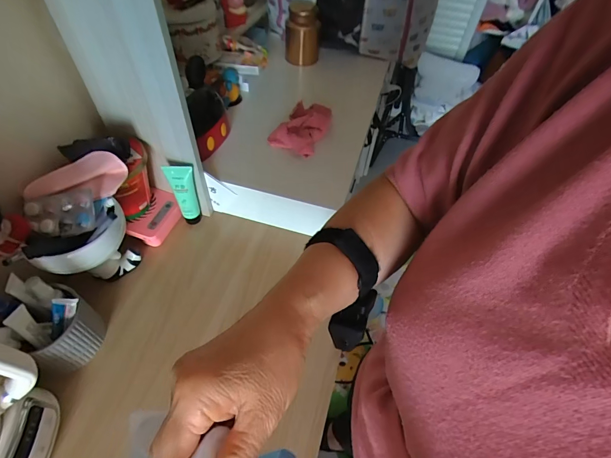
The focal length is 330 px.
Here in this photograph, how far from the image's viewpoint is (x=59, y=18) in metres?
0.448

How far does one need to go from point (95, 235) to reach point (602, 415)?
54.4cm

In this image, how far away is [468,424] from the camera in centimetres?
20.2

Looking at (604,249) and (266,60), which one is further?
(266,60)

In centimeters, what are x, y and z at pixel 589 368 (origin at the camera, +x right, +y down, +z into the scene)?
(13.0, 6.4, 15.0)

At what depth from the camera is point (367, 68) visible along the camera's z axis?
102.5 centimetres

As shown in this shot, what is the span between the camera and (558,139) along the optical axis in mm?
176

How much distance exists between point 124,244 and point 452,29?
1.896m

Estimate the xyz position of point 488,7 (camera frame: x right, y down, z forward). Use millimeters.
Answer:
(990, -1199, 1787)

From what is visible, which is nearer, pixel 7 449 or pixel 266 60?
pixel 7 449

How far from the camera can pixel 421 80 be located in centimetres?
163.2

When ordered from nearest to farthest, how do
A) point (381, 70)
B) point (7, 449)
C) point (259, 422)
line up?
point (259, 422) → point (7, 449) → point (381, 70)

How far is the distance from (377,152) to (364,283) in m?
1.629

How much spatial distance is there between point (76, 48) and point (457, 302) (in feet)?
1.927

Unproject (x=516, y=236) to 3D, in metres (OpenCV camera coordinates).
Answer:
(0.118, 0.004, 0.184)

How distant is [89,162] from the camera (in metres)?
0.510

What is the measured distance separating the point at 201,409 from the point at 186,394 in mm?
12

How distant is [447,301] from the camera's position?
0.225 m

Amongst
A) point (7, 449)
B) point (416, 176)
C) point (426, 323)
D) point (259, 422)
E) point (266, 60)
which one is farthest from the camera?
point (266, 60)

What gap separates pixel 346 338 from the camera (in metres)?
0.304

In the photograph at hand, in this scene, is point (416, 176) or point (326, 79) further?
point (326, 79)

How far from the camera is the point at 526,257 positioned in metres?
0.183

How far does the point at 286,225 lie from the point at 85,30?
0.436 meters
